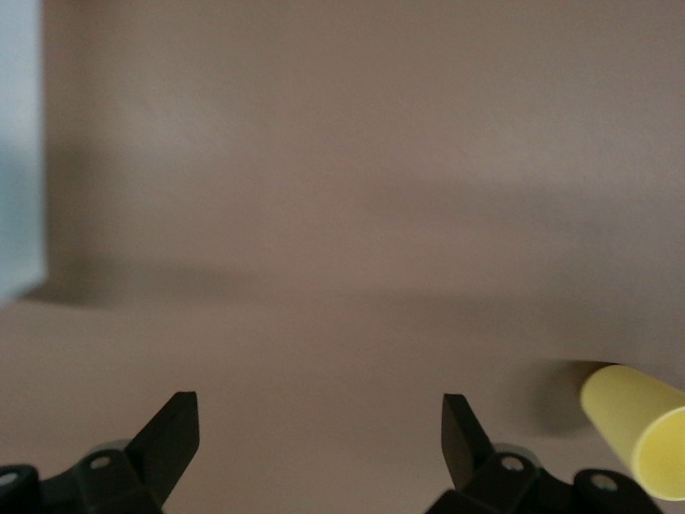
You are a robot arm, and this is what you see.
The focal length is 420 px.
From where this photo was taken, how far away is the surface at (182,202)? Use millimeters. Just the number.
316
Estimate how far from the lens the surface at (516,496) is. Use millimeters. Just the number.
92
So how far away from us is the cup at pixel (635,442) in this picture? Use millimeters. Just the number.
291
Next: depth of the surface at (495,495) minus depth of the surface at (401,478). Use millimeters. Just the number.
-284
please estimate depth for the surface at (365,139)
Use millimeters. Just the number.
312
